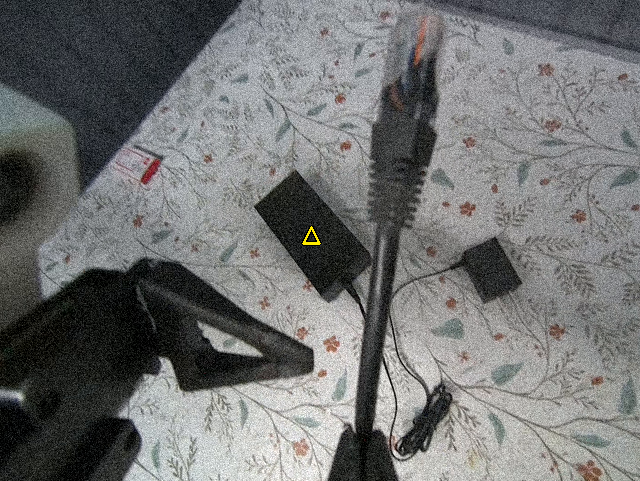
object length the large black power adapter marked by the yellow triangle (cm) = 14
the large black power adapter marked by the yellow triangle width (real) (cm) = 6
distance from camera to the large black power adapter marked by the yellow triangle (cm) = 34
